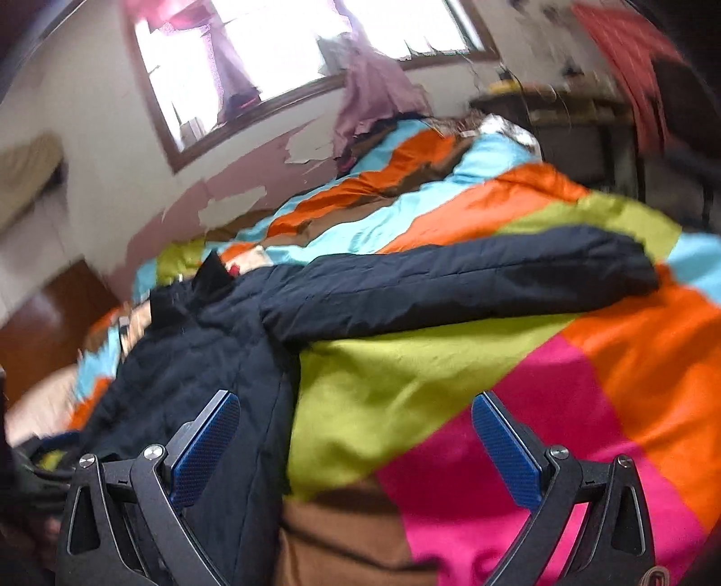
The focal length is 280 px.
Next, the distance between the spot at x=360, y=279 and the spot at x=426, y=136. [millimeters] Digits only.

834

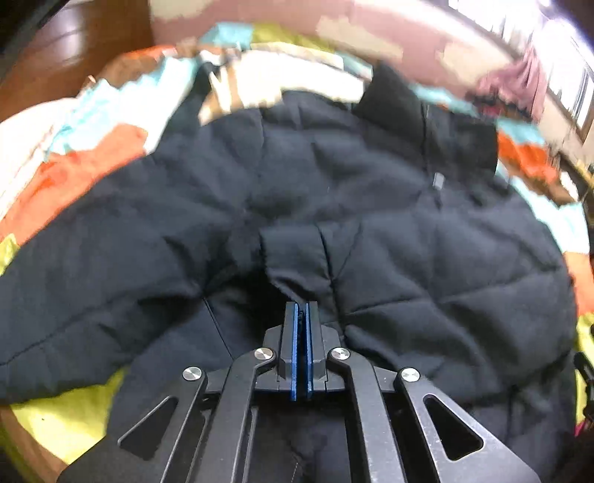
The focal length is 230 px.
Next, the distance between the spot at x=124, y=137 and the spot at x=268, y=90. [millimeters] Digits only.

202

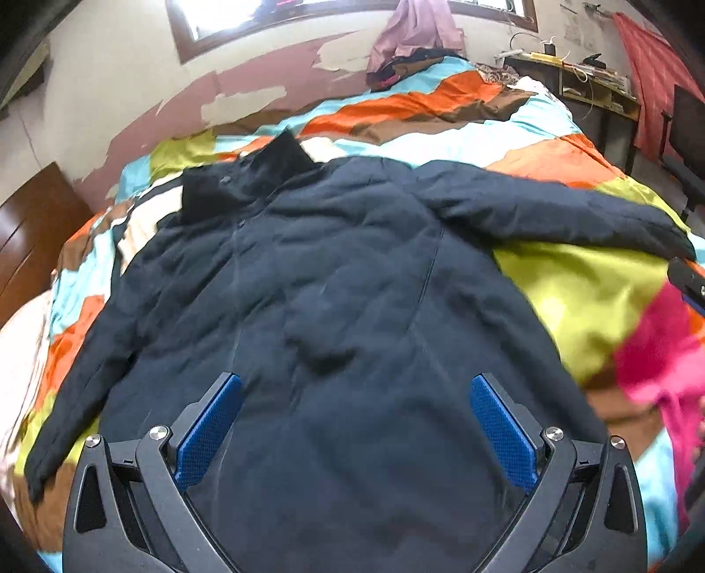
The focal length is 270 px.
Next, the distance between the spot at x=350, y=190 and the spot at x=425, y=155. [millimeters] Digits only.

214

